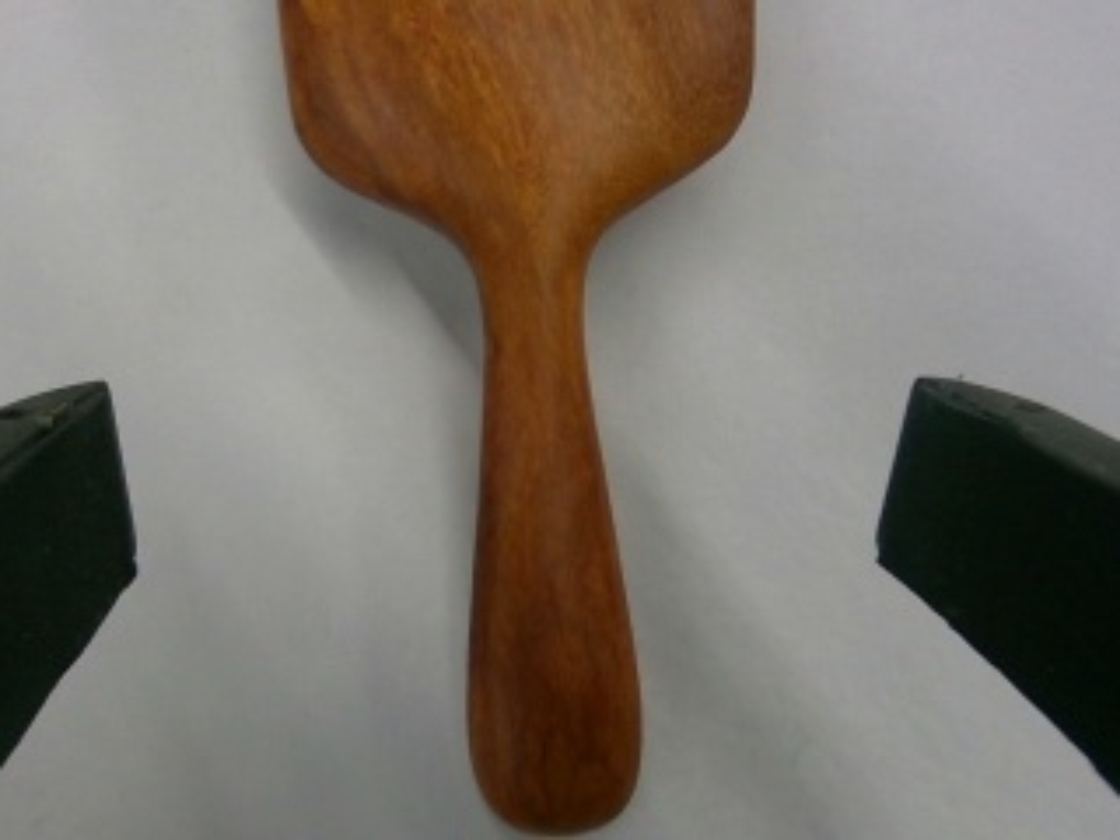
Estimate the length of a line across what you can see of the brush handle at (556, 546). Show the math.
Actual size ≈ 2.3 cm
Edge pixels: (477, 546), (614, 546)
Size in pixels = 614 − 477 = 137 px
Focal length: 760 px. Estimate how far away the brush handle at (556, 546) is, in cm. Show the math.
Distance = focal length × actual size ÷ size in pixels = 760 × 2.3 ÷ 137 = 12.8 cm
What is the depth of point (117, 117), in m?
0.167
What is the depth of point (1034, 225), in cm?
15.6
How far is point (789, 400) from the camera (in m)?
0.153
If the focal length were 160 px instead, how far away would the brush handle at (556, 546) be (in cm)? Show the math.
Distance = focal length × actual size ÷ size in pixels = 160 × 2.3 ÷ 137 = 2.7 cm
